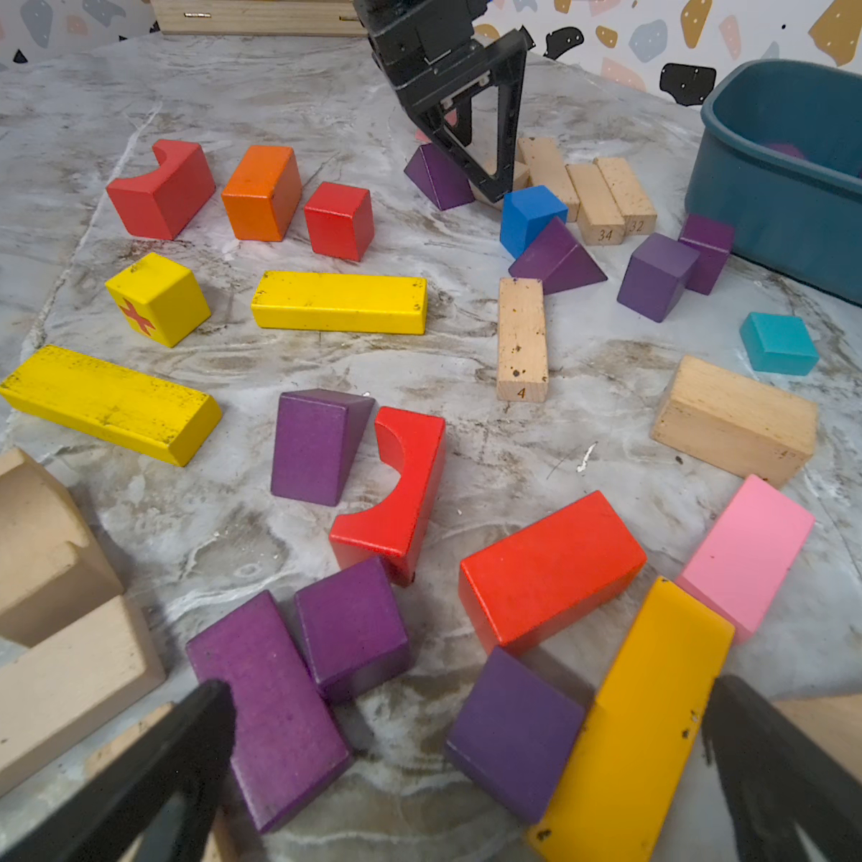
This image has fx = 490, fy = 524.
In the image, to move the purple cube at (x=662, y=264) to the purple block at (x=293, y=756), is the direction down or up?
down
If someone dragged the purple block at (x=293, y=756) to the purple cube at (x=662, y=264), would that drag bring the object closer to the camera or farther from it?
farther
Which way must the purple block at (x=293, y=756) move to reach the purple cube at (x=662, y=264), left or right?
right
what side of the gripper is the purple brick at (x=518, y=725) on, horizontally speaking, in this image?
right
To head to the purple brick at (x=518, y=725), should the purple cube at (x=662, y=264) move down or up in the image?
down
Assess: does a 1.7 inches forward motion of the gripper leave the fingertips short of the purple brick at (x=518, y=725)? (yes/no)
no
